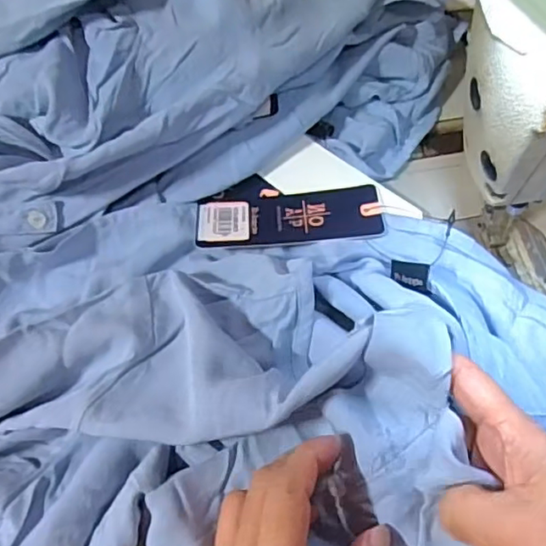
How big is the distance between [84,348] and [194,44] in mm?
195

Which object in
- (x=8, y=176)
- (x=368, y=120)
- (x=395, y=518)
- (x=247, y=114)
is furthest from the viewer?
(x=368, y=120)

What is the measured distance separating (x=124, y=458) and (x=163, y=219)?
153mm

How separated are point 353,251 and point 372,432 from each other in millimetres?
126

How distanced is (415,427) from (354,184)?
0.593ft

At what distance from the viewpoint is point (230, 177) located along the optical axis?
397mm

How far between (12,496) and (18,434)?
30 mm

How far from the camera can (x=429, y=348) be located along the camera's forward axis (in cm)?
26.5

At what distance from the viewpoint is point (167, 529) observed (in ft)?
0.901

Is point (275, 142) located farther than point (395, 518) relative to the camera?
Yes

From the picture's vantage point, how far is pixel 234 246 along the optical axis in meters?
0.388

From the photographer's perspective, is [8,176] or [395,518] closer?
[395,518]

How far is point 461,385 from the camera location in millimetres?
260

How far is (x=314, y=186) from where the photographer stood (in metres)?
0.402

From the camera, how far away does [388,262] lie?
353 millimetres

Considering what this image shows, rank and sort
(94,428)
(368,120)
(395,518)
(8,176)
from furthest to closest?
(368,120) > (8,176) > (94,428) > (395,518)

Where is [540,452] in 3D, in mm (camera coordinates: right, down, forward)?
(106, 71, 231)

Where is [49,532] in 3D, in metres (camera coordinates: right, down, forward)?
(-0.101, 0.118, 0.277)

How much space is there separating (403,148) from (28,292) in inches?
10.70

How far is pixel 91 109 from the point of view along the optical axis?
0.375 meters

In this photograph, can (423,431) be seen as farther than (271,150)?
No

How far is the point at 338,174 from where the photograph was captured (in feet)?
1.320

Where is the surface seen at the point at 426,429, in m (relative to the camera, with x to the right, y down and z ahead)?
(0.071, 0.072, 0.271)
